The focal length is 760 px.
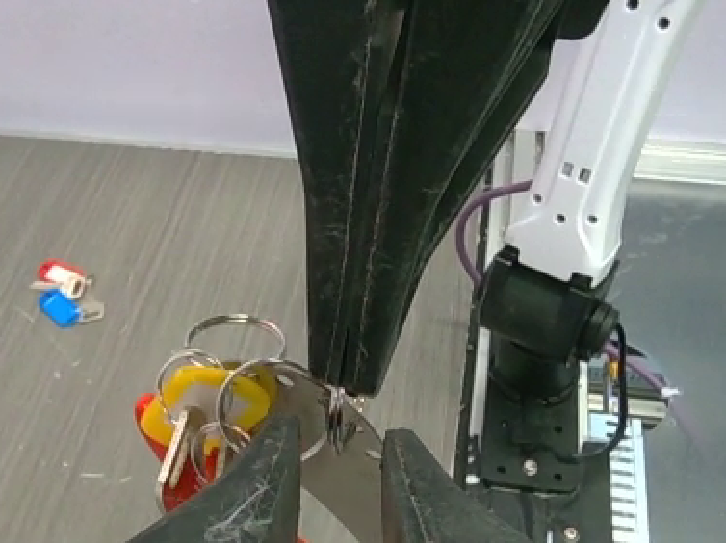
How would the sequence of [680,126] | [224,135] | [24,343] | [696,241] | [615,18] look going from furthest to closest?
[224,135] > [680,126] > [696,241] > [24,343] > [615,18]

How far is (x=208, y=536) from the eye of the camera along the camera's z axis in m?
0.08

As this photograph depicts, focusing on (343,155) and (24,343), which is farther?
(24,343)

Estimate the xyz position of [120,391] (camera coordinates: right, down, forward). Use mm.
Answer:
(-196, 97, 598)

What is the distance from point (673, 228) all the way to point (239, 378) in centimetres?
63.3

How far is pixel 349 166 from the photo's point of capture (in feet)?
0.37

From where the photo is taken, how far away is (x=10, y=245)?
0.72m

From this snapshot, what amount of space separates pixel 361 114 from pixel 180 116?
772 mm

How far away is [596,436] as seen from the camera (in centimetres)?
55.7

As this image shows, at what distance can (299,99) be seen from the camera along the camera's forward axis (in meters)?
0.11

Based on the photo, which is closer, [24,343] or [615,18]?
[615,18]

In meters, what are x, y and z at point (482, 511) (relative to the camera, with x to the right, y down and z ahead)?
(0.015, 0.031, 0.095)

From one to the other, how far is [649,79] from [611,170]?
2.02 inches

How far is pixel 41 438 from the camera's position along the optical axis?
57.0 cm

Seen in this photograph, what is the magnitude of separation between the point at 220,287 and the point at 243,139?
0.747 ft

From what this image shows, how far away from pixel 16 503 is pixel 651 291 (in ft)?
1.77

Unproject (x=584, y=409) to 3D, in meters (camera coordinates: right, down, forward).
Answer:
(0.168, 0.105, 0.567)

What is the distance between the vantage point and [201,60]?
78.8cm

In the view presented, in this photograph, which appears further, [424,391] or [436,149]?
[424,391]

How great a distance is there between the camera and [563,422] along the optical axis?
555 mm

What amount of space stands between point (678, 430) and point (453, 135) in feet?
1.71

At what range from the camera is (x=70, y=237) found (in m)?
0.72

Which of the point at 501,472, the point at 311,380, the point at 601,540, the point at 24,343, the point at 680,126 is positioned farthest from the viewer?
the point at 680,126
